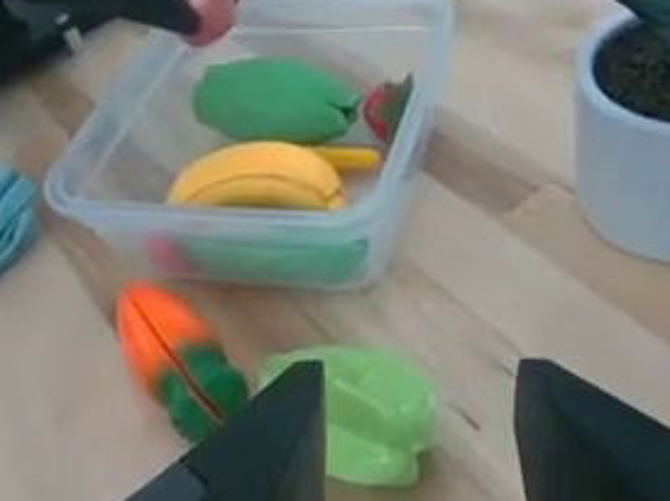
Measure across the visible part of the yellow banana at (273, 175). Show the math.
True span ~ 8.5 cm
Edge pixels: (177, 175), (341, 175)
Span in the image = 341 - 177 = 164 px
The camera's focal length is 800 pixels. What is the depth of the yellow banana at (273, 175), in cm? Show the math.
Depth = focal length * true span / span in the image = 800 * 8.5 / 164 = 41.5 cm
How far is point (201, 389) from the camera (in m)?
0.318
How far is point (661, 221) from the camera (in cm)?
33.3
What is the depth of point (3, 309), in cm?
41.7
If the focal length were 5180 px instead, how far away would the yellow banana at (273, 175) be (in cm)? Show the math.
Depth = focal length * true span / span in the image = 5180 * 8.5 / 164 = 268.5 cm
